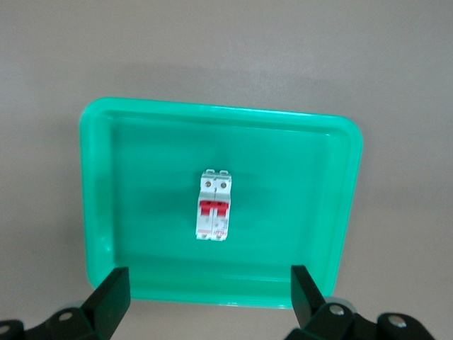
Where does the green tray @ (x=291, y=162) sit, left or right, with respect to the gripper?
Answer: From what I can see, right.
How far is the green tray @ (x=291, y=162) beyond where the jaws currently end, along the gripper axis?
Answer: About 19.5 cm, forward only.
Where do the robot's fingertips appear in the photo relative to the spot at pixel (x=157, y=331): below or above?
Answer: The robot's fingertips appear above the spot at pixel (x=157, y=331) in the photo.
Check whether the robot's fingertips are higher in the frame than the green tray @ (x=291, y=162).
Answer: No.
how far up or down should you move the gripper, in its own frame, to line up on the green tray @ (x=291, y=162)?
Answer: You'd move 4.8 cm up.
